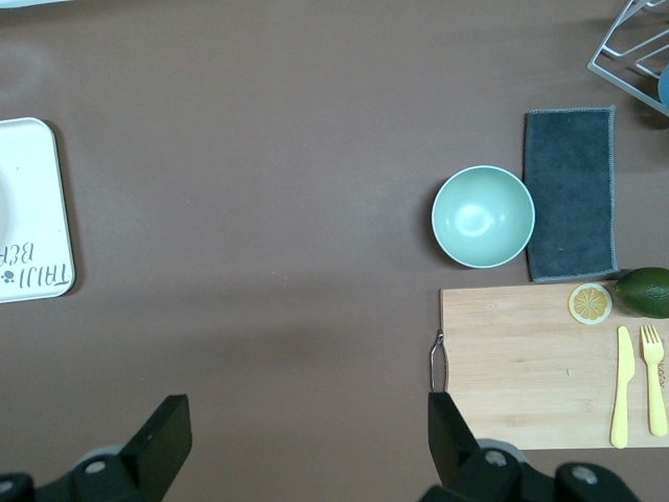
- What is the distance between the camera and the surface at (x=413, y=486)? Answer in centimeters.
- Its depth is about 59.2 cm.
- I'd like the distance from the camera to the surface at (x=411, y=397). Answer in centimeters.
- 58.8 cm or so.
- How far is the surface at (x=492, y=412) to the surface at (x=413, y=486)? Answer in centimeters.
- About 16.3 cm apart.
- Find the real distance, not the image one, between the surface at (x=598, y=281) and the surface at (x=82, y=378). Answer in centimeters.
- My estimate is 76.8 cm.
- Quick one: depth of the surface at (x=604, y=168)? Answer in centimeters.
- It's 56.1 cm away.
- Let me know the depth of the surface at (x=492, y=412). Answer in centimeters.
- Estimated at 56.7 cm.
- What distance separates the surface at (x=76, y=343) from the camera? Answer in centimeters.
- Approximately 60.2 cm.
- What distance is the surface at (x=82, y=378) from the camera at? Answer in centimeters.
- It's 60.4 cm away.
